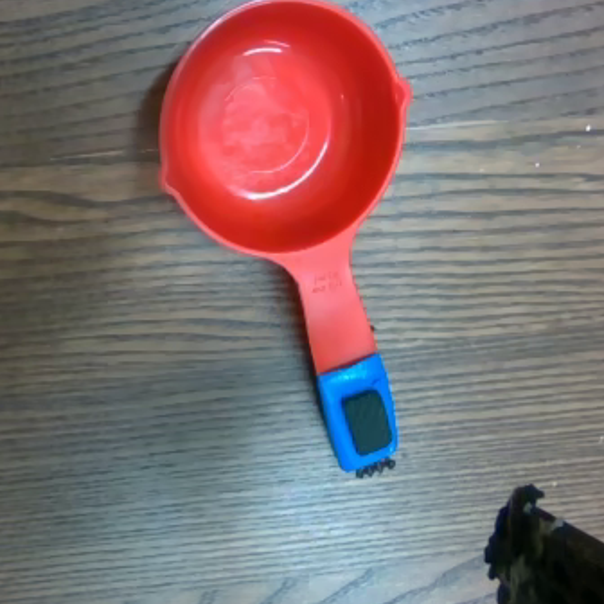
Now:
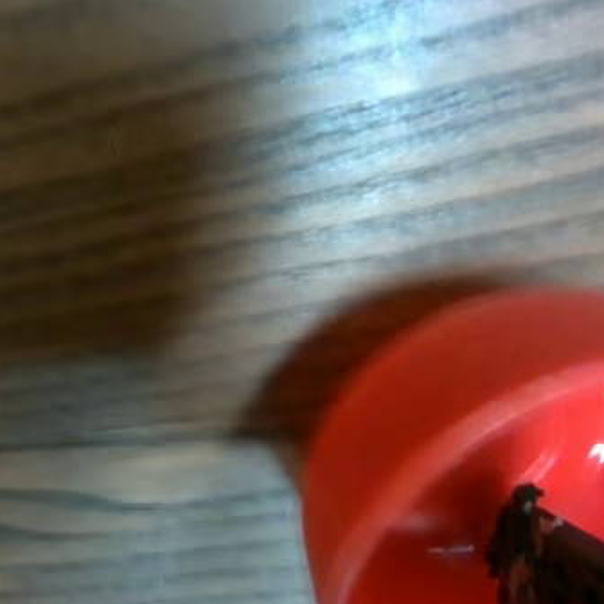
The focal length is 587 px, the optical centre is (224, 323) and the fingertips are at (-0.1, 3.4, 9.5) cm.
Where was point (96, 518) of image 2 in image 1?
[75, 211]
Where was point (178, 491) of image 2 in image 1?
[118, 194]
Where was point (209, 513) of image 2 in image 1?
[137, 209]
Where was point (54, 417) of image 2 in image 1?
[50, 146]
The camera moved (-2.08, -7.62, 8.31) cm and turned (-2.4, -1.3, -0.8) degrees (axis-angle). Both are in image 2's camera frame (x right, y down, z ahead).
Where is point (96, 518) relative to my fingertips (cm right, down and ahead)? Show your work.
In image 1: (75, 211)
Lens distortion: small
Corrected for the turn = (75, 211) rotated by (2.4, 1.3, 0.8) degrees = (90, 184)
Disparity in y = 184 - 518 = -334 px
Pixels from centre = 184 - 323 = -139 px
Depth = (focal length * move down - pixels from centre * move ahead) / disparity = (587 * (-7.62) - (-139) * 8.31) / (-334) = (-4472.94 - (-1155.09)) / (-334) = -3317.85 / (-334) = 9.9 cm
Right of the camera = (x - centre x) * depth / focal length = (96 - 224) * 9.9 / 587 = -2.2 cm
Down from the camera = (y - centre y) * depth / focal length = (518 - 323) * 9.9 / 587 = 3.3 cm
From the fingertips = (right, down, depth) - fingertips = (-2.2, 3.3, 9.9) - (-0.1, 3.4, 9.5) = (-2.1, -0.1, 0.4) cm
Would the fingertips close on that exact spot? maybe
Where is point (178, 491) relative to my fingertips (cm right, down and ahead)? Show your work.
In image 1: (118, 194)
Lens distortion: small
Corrected for the turn = (118, 194) rotated by (2.4, 1.3, 0.8) degrees = (133, 167)
Disparity in y = 167 - 491 = -324 px
Pixels from centre = 167 - 323 = -156 px
Depth = (focal length * move down - pixels from centre * move ahead) / disparity = (587 * (-7.62) - (-156) * 8.31) / (-324) = (-4472.94 - (-1296.36)) / (-324) = -3176.58 / (-324) = 9.8 cm
Right of the camera = (x - centre x) * depth / focal length = (178 - 224) * 9.8 / 587 = -0.8 cm
Down from the camera = (y - centre y) * depth / focal length = (491 - 323) * 9.8 / 587 = 2.8 cm
From the fingertips = (right, down, depth) - fingertips = (-0.8, 2.8, 9.8) - (-0.1, 3.4, 9.5) = (-0.7, -0.6, 0.3) cm
Would the fingertips close on that exact spot? yes
